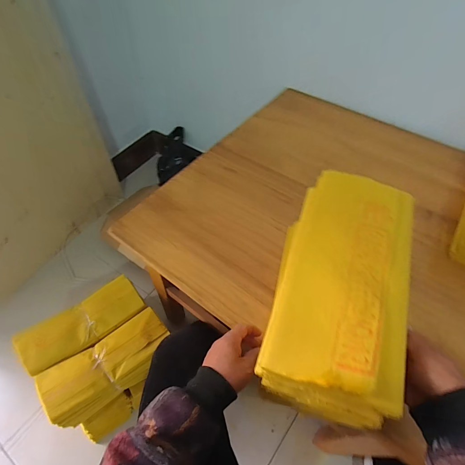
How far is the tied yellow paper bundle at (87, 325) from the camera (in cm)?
73.6
